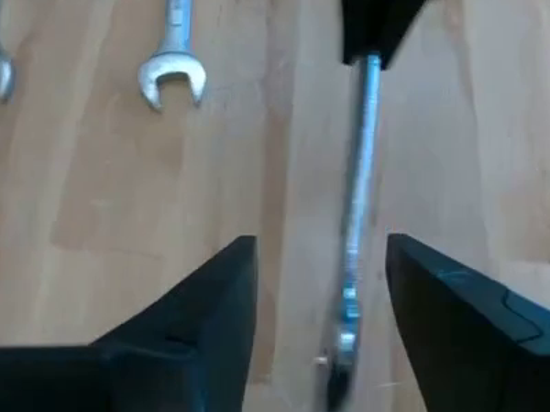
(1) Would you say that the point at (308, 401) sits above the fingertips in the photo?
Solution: No.
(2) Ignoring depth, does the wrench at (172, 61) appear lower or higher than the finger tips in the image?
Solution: Higher.
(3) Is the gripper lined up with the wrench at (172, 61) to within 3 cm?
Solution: No.
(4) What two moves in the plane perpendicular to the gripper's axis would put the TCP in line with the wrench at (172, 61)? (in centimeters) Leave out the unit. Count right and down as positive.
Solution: -6.0, -3.5
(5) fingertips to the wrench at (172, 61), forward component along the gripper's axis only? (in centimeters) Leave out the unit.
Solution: 10.6
